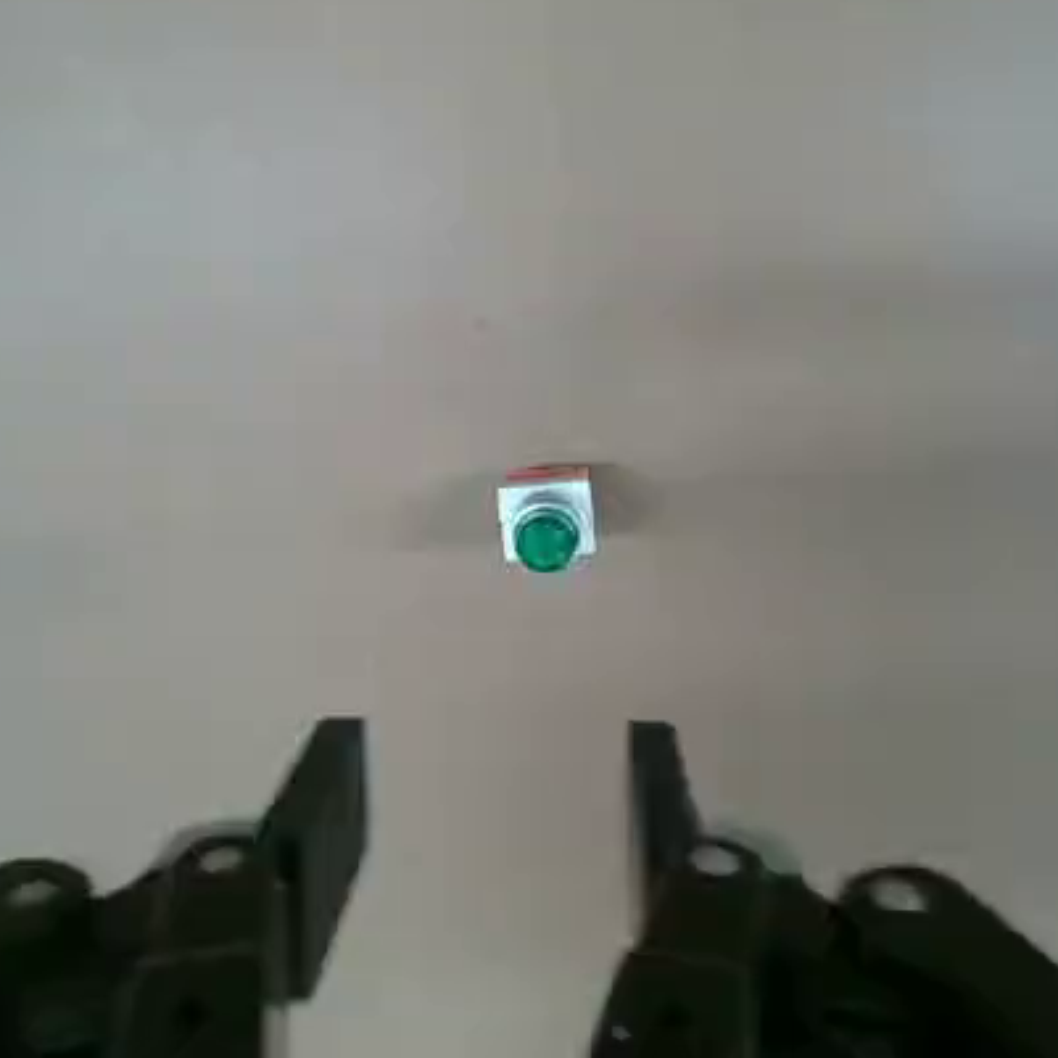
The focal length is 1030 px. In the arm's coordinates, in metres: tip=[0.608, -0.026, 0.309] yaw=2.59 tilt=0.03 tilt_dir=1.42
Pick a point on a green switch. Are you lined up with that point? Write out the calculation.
Green switch: at (550, 523)
Where the gripper would land: (538, 451)
Offset right in the picture ≈ 0.005 m
Offset up in the picture ≈ -0.017 m
Picture right, in the arm's axes = (cos(yaw), sin(yaw)) = (cos(2.59), sin(2.59)) = (-0.852, 0.524)
Picture up, in the arm's axes = (-sin(yaw), cos(yaw)) = (-0.524, -0.852)
Move = offset right × picture right + offset up × picture up = 0.005 × (-0.852, 0.524) + (-0.017) × (-0.524, -0.852) = (0.005, 0.017) m
Target = tip + move = (0.608, -0.026) + (0.005, 0.017) = (0.613, -0.009) m
Distance to move = √(0.005² + 0.017²) = 0.018 m
Lined up (within 0.02 m)? 0.018 < 0.02, so yes
